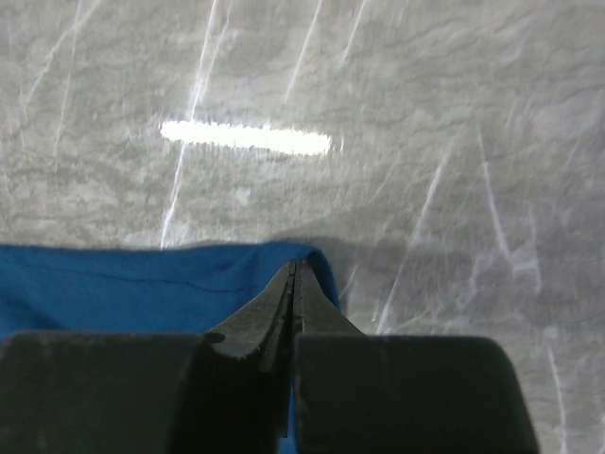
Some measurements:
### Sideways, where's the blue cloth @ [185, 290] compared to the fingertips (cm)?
Left 6.0 centimeters

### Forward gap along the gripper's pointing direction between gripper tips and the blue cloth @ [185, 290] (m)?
0.015 meters

